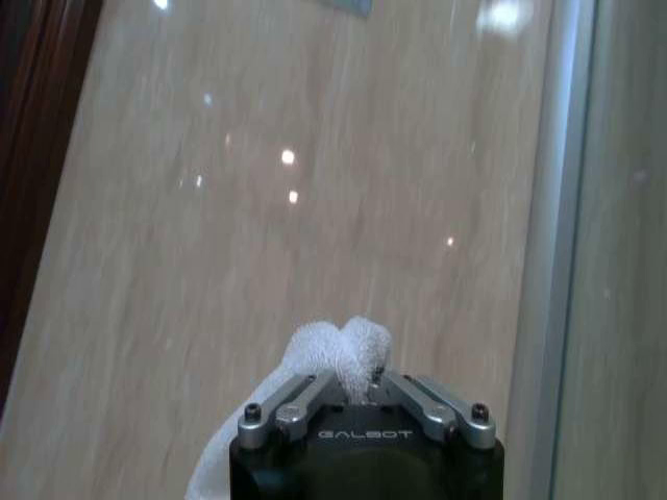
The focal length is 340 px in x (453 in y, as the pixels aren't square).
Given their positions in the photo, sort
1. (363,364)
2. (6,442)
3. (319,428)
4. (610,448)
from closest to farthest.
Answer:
(319,428)
(363,364)
(6,442)
(610,448)

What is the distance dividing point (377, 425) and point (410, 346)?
0.935ft

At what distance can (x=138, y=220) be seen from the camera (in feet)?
1.291

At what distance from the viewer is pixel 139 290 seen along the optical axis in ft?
1.269

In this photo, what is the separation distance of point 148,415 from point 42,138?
0.841 feet

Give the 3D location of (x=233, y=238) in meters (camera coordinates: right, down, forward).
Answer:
(-0.125, -0.018, 0.402)

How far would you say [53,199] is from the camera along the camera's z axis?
0.383m

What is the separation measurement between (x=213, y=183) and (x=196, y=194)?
0.021 m

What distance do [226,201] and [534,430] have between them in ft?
1.392

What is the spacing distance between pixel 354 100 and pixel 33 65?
35.7 cm

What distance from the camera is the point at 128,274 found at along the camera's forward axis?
0.387 meters

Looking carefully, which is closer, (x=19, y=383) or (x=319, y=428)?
(x=319, y=428)

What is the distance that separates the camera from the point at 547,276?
42.8 centimetres

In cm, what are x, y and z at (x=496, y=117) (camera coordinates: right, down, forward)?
(21.0, -14.2, 45.5)

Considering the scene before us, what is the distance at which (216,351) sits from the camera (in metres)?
0.389

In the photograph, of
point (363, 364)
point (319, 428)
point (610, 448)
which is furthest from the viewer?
point (610, 448)

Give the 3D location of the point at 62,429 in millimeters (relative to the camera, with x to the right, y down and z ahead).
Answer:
(-300, 138, 364)

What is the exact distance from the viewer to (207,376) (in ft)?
1.263

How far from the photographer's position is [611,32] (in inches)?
18.60

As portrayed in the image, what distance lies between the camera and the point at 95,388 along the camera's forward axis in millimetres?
372

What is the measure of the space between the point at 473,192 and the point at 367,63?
187 millimetres

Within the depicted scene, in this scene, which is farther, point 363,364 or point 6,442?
point 6,442

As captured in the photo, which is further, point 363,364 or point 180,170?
point 180,170
